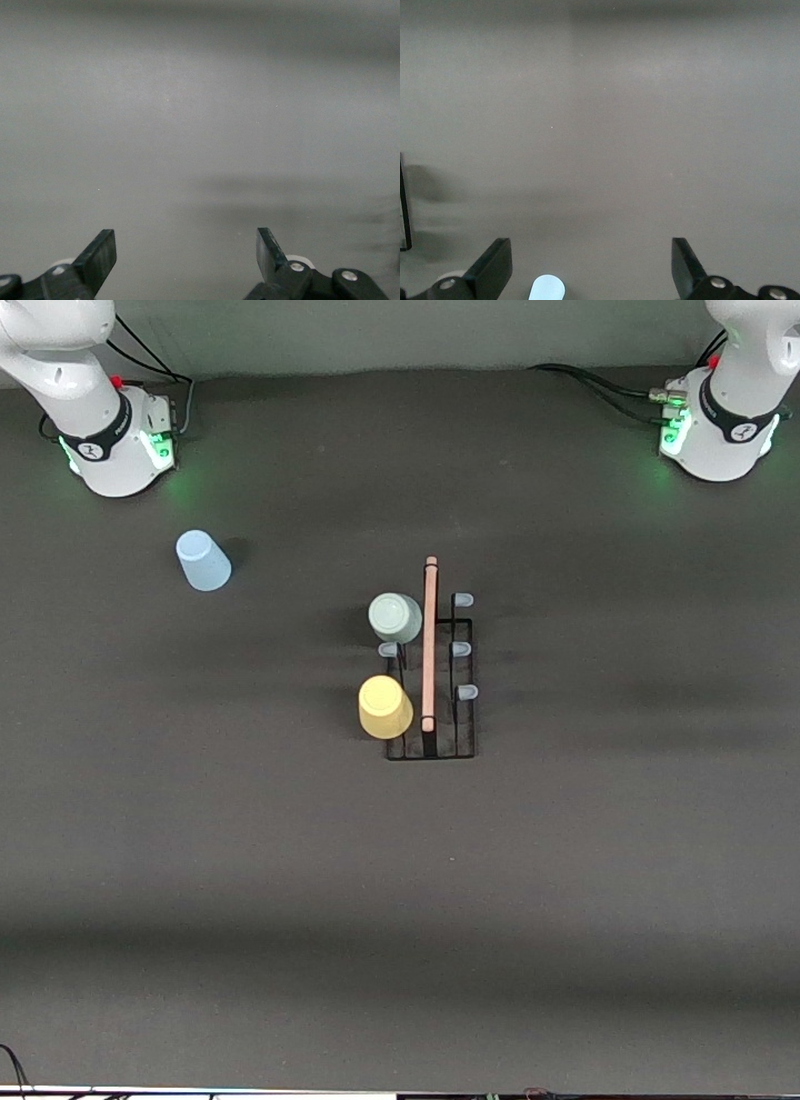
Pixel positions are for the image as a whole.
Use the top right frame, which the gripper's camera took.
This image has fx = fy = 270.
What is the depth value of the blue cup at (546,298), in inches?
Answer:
21.9
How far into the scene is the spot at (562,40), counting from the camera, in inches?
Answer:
21.6
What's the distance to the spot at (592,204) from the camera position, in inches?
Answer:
23.5
